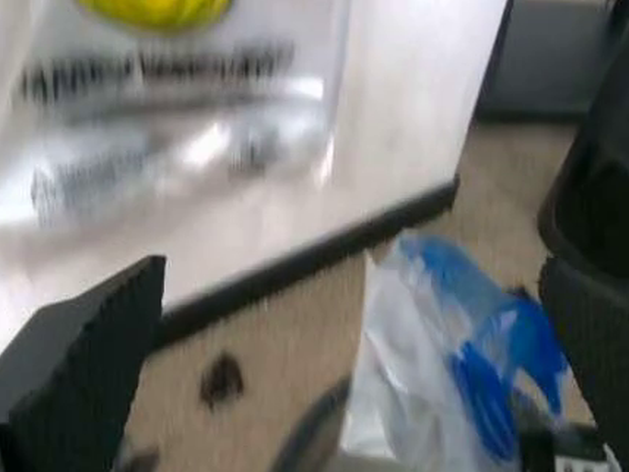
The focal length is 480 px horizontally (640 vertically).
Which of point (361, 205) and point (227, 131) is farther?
point (361, 205)

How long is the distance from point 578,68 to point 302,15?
993 mm

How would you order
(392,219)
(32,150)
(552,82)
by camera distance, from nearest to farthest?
1. (32,150)
2. (392,219)
3. (552,82)

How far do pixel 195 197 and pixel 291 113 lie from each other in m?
0.112

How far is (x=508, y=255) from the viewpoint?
811 mm

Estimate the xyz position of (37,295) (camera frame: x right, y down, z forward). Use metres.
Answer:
(-0.276, 0.044, 0.469)

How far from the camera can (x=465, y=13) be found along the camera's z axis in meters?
0.646

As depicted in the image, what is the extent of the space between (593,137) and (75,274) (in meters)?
0.736

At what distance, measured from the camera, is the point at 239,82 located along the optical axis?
43.6 cm

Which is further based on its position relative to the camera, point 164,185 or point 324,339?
point 324,339

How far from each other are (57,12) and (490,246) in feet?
2.253

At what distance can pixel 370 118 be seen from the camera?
2.080 feet

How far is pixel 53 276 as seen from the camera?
0.468 m

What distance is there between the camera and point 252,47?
426mm

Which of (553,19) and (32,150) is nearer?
(32,150)

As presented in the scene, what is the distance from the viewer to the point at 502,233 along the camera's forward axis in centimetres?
84.0

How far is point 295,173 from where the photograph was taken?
1.639 feet

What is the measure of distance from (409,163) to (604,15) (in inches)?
38.40

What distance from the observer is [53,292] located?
18.68 inches

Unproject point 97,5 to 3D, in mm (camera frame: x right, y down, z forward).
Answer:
(-165, -132, 368)

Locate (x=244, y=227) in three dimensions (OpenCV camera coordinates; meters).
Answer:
(-0.086, -0.007, 0.592)

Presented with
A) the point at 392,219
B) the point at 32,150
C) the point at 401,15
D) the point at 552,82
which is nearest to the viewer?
the point at 32,150

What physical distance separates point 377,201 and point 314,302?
154 mm
